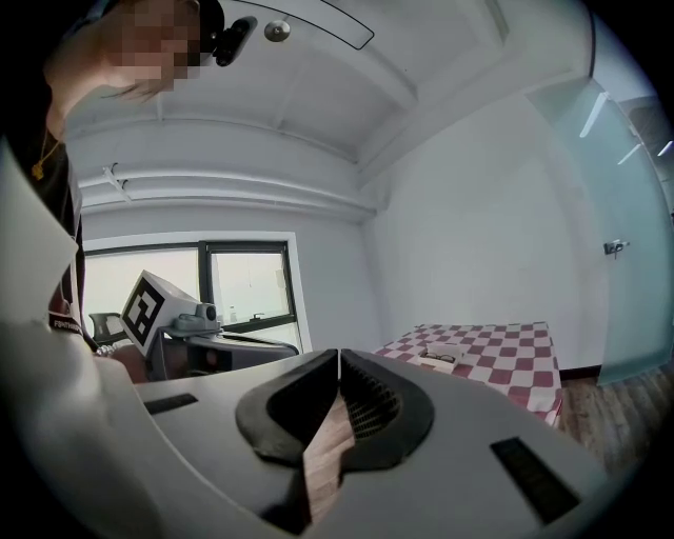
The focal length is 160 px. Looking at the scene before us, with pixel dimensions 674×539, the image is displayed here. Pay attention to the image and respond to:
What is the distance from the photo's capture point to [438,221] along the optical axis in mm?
1413

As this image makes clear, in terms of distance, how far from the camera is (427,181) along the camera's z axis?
1450mm

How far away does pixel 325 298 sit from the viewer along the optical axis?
1.704 meters

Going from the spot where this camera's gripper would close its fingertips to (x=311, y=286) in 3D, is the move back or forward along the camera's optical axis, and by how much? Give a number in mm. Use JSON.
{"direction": "forward", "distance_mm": 1523}

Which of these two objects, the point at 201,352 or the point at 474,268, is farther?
the point at 474,268

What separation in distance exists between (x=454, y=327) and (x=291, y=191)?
1.666 meters

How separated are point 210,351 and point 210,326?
0.061 metres

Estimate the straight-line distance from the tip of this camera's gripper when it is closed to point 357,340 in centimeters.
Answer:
193.1

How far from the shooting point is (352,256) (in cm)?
206.8

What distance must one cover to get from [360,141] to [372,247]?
1.813 meters

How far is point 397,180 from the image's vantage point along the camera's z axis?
174.3 centimetres

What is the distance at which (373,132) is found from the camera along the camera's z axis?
1996 mm

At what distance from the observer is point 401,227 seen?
176.1 centimetres

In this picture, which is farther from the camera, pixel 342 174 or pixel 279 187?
pixel 342 174

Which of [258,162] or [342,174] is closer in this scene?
[258,162]

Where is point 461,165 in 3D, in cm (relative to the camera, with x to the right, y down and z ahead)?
(117.5, -100.8, 113.7)

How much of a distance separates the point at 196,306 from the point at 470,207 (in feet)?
5.902

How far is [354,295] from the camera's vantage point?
1.952 m

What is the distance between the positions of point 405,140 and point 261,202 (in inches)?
74.97

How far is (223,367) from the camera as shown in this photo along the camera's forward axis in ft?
0.359

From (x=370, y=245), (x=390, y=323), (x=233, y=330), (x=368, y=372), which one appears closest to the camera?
(x=368, y=372)

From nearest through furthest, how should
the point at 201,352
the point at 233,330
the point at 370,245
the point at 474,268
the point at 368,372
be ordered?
the point at 368,372, the point at 201,352, the point at 474,268, the point at 233,330, the point at 370,245

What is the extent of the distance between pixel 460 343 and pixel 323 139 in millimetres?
2886

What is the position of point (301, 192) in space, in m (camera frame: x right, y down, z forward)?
(-0.356, -0.739, 1.386)

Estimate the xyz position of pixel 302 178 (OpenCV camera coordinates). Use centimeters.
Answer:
(-32.0, -80.4, 125.4)

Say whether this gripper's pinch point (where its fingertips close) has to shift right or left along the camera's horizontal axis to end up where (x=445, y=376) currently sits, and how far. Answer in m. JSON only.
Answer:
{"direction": "right", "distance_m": 0.057}

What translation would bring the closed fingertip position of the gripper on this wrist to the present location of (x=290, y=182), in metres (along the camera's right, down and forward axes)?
(-0.400, -0.778, 1.075)
